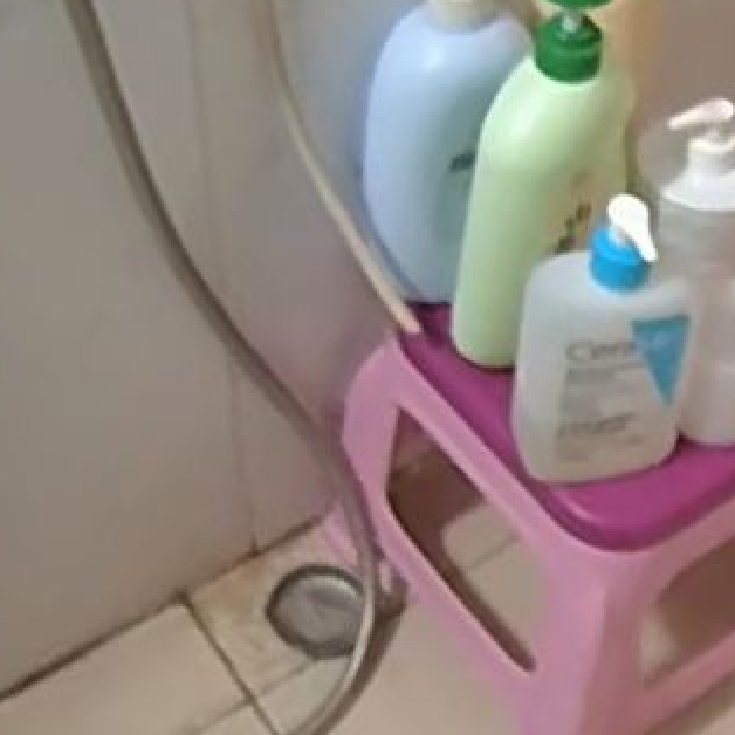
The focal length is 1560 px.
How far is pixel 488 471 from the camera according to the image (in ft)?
3.715

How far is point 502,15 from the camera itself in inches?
34.27

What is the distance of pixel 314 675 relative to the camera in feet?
3.729

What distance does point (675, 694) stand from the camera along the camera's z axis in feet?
3.545

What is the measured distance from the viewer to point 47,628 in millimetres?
1112

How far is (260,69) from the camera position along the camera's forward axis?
86.2 cm

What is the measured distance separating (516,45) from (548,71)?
0.062 metres

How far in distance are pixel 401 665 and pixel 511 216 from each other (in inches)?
16.47

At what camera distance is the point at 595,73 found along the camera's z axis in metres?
0.816

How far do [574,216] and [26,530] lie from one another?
1.351 ft

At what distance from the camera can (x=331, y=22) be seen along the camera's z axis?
86.6 cm

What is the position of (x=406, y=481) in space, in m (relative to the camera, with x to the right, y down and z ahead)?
(0.032, 0.089, 1.244)

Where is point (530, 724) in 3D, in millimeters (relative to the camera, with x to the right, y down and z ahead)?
(109, 237, 1057)

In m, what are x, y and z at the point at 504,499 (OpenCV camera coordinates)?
(0.100, 0.095, 1.138)

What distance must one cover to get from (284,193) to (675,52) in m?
0.328

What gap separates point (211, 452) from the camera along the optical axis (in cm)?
107.7
